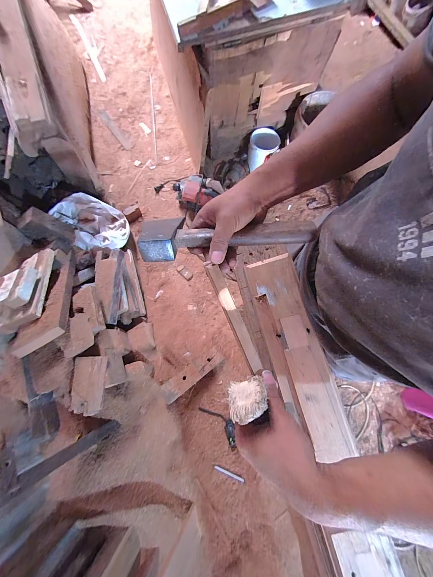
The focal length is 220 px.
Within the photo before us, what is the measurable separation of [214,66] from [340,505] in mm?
1329

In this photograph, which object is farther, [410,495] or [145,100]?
[145,100]

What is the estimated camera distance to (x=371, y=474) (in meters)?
0.247

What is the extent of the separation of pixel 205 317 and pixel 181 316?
126 millimetres

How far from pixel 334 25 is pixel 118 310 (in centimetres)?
148.4

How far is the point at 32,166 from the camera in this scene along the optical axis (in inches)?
43.96

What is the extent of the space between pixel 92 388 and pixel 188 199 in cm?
110.0

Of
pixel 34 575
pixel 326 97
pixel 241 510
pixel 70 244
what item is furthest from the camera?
pixel 326 97

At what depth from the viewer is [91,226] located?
116.3 centimetres

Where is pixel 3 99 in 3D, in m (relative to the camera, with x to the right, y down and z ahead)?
(-0.772, -0.685, 0.807)

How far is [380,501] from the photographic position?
0.224 meters

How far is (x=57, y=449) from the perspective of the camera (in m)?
0.698

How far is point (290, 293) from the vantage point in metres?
0.436

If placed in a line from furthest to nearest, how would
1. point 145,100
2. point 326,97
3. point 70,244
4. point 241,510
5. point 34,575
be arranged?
point 145,100 → point 326,97 → point 70,244 → point 241,510 → point 34,575

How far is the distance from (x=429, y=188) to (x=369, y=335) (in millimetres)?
154

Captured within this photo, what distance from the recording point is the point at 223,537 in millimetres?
846

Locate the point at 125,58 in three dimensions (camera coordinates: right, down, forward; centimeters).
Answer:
(-65.1, -164.6, 159.4)

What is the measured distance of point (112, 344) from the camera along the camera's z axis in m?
0.873

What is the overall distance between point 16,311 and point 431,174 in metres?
0.987

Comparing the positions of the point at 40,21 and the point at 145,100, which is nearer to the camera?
the point at 40,21

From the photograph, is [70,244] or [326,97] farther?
[326,97]

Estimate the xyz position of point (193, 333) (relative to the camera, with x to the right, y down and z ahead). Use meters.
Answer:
(-0.114, 0.222, 1.088)

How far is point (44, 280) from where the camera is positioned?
833mm
